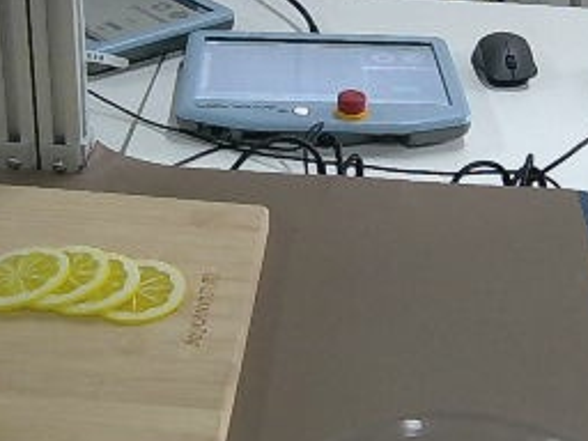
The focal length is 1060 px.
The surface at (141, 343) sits 598 millimeters from the camera.
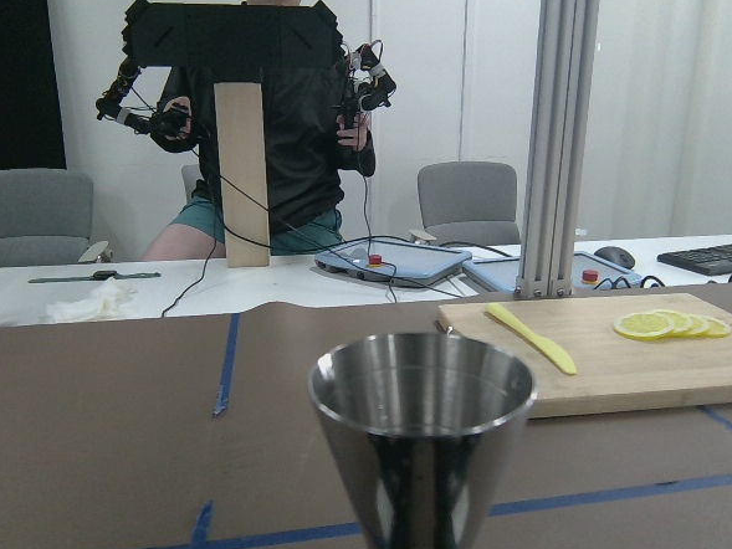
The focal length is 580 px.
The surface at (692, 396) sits 486 millimeters from the camera.
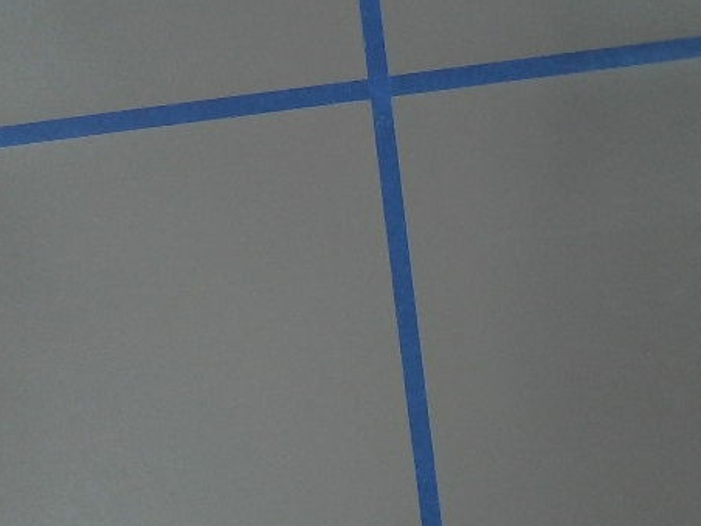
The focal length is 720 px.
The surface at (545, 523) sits 355 millimeters from the camera.
